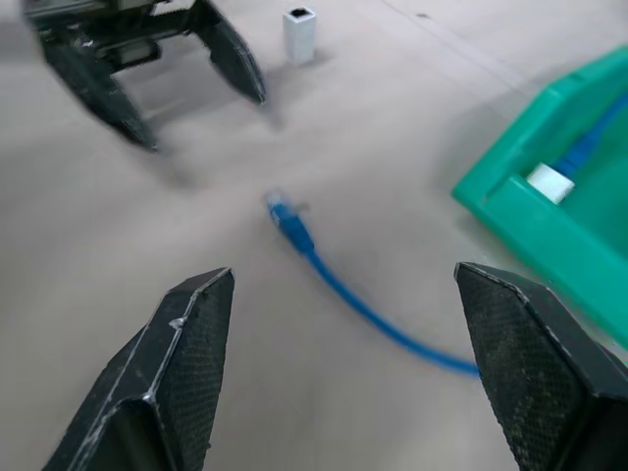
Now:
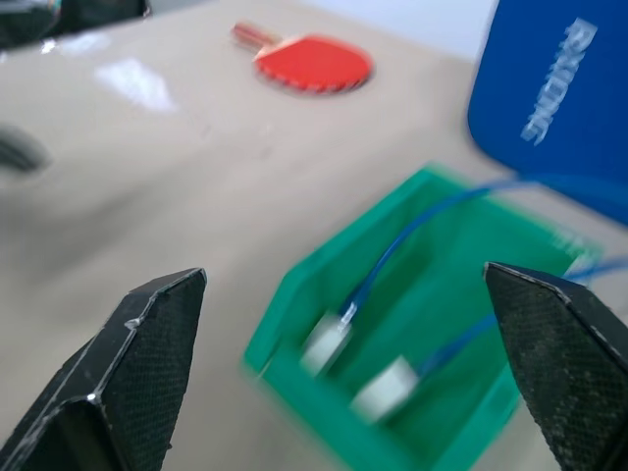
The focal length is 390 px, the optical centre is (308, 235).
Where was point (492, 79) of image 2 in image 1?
out of view
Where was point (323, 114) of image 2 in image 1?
out of view
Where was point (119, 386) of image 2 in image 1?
on the gripper
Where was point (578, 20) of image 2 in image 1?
out of view
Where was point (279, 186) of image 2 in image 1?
[432, 52]
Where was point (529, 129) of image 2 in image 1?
out of view
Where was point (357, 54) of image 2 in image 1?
out of view
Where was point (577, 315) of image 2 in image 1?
on the gripper
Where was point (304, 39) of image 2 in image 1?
out of view
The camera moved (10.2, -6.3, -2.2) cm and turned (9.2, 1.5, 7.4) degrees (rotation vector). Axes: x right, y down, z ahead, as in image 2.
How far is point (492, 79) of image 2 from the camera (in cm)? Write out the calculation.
Same point in image 1: out of view, so can't triangulate
Depth: about 36.5 cm
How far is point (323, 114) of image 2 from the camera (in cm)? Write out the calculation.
Same point in image 1: out of view, so can't triangulate
Depth: about 45.2 cm
